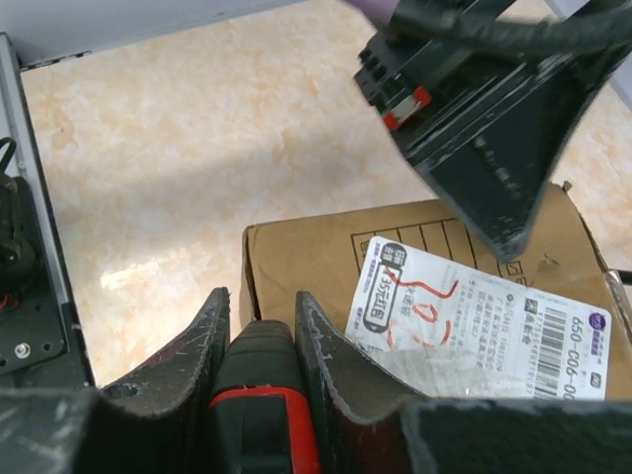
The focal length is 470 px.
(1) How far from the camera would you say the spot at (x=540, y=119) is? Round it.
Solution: About 7 in.
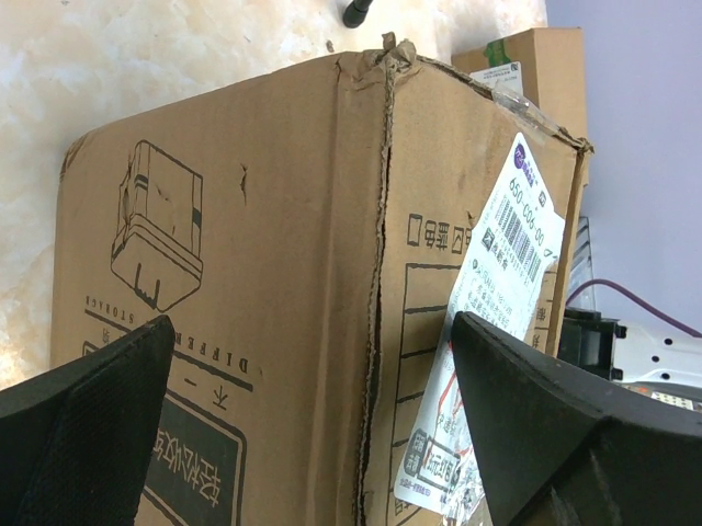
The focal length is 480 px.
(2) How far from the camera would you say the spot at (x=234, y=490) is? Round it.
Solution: About 6 in.
